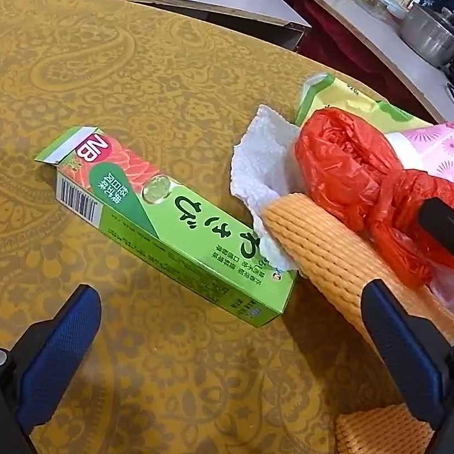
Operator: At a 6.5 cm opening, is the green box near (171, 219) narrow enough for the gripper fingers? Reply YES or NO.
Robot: YES
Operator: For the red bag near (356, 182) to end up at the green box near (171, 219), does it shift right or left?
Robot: left
